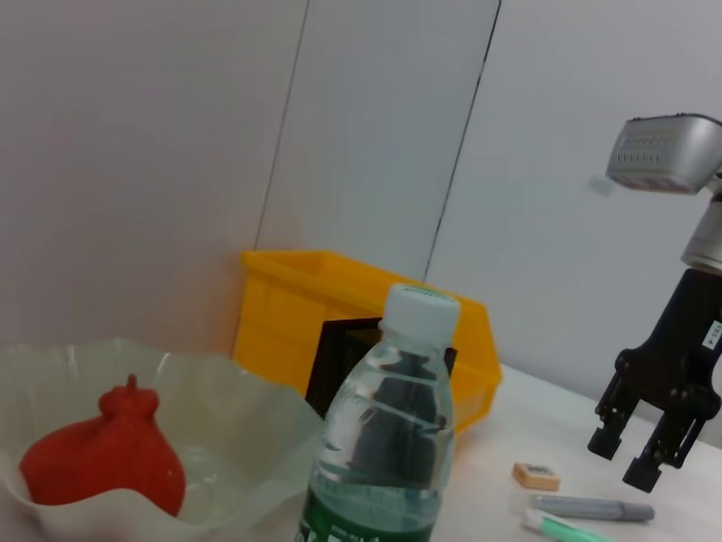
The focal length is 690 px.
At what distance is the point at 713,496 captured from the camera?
0.65m

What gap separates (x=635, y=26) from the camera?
0.87 m

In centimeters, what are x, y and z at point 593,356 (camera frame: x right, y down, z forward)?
(31.4, 10.7, 90.4)

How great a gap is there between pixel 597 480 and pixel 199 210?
0.42 meters

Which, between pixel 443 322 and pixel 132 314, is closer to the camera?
pixel 443 322

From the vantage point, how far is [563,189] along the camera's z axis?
914mm

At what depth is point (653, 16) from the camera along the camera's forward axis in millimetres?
857

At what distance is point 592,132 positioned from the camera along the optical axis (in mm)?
895

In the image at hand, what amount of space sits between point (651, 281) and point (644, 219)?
78 mm

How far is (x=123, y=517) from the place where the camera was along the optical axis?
0.31 meters

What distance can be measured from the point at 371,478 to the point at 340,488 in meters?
0.01

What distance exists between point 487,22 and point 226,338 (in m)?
0.58

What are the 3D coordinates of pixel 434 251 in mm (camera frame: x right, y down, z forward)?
(119, -34, 1001)

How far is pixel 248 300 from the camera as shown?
0.60 m

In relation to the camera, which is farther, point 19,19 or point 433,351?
point 19,19

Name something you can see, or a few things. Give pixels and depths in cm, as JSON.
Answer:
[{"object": "eraser", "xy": [534, 475], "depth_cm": 55.9}]

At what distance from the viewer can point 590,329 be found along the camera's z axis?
90.5 cm

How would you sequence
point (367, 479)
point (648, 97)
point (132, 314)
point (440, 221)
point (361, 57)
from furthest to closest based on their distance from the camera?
point (440, 221), point (648, 97), point (361, 57), point (132, 314), point (367, 479)
